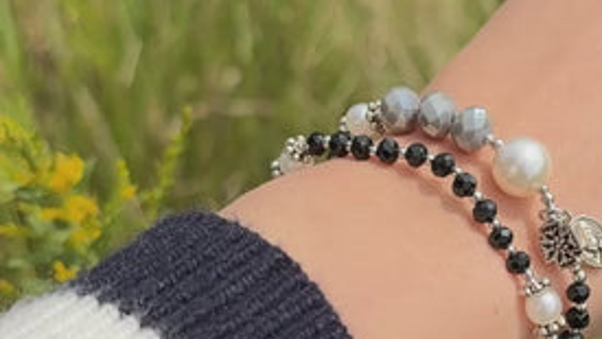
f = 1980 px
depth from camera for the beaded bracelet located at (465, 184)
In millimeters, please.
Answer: 362 millimeters
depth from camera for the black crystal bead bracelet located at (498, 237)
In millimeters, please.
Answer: 360 millimeters
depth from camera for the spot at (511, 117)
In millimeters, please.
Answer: 383 millimeters
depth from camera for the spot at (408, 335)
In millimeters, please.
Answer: 351 millimeters
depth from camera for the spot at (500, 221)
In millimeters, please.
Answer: 366 millimeters
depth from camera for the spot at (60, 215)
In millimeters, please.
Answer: 385 millimeters
